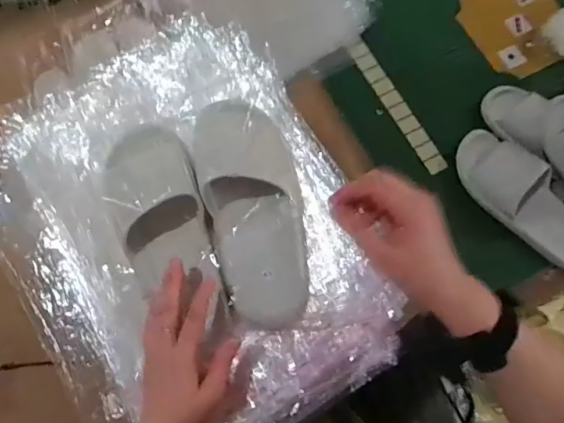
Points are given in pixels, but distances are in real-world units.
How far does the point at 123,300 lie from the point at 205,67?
0.316 metres

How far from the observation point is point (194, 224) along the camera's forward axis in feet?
1.763

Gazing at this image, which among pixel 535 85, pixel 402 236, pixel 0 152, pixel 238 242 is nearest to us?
pixel 402 236

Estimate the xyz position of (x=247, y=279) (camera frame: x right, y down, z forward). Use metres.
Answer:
(-0.039, 0.076, 0.521)

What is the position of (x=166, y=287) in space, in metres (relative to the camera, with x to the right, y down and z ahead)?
(-0.121, 0.079, 0.479)

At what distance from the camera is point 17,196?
0.579m

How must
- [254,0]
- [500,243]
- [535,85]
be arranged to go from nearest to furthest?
1. [500,243]
2. [254,0]
3. [535,85]

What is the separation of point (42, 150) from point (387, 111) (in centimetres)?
64.3

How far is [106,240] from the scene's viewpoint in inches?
20.33

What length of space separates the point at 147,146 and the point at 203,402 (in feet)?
1.028

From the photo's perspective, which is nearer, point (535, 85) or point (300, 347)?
point (300, 347)

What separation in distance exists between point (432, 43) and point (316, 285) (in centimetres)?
72.9

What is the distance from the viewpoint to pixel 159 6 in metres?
0.947

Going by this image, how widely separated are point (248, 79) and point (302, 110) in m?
0.353

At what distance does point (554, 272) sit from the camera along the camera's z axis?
874 millimetres

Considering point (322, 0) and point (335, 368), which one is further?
point (322, 0)

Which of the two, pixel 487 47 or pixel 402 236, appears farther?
pixel 487 47

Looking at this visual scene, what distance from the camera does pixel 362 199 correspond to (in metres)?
0.402

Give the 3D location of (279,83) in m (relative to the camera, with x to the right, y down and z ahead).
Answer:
(-0.004, -0.169, 0.614)

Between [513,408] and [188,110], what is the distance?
0.487m

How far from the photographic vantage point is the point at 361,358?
537mm

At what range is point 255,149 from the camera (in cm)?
54.3

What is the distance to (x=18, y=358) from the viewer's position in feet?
2.556
